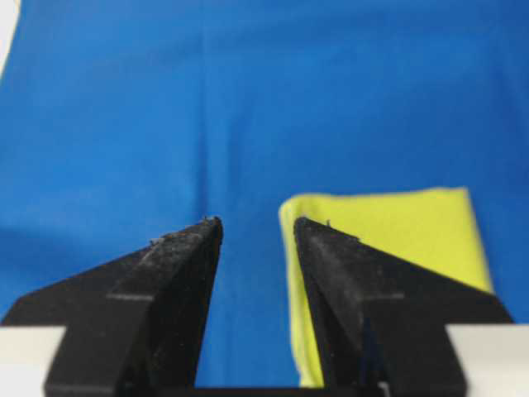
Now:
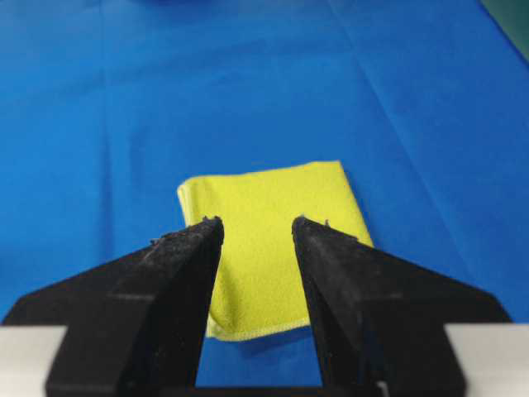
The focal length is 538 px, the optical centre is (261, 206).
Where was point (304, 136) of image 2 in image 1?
[423, 146]
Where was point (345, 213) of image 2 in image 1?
[466, 257]
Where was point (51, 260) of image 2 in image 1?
hidden
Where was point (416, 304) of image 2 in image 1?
on the gripper
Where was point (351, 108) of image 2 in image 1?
[481, 115]
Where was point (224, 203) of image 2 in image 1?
hidden
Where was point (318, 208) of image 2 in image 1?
[435, 247]
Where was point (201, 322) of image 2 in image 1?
on the gripper
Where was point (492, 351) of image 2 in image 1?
on the gripper
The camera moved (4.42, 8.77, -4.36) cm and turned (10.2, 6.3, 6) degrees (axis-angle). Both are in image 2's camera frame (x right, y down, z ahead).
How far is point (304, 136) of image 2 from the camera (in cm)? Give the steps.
Same point in image 1: (423, 146)
Lens distortion: small
Corrected for the turn = (423, 146) rotated by (-10.2, -6.3, -6) degrees = (358, 229)
Parallax in y = 229 - 136 = 93 px
Pixels from centre = 229 - 206 = 23 px
Depth = (focal length * move down - pixels from centre * move ahead) / parallax = (538 * 8.77 - 23 * (-4.36)) / 93 = (4718.26 - (-100.28)) / 93 = 4818.54 / 93 = 51.8 cm
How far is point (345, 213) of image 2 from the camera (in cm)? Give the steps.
Same point in image 1: (466, 257)
Lens distortion: small
Corrected for the turn = (466, 257) rotated by (-10.2, -6.3, -6) degrees = (415, 334)
Parallax in y = 334 - 213 = 121 px
Pixels from centre = 334 - 206 = 128 px
Depth = (focal length * move down - pixels from centre * move ahead) / parallax = (538 * 8.77 - 128 * (-4.36)) / 121 = (4718.26 - (-558.08)) / 121 = 5276.34 / 121 = 43.6 cm
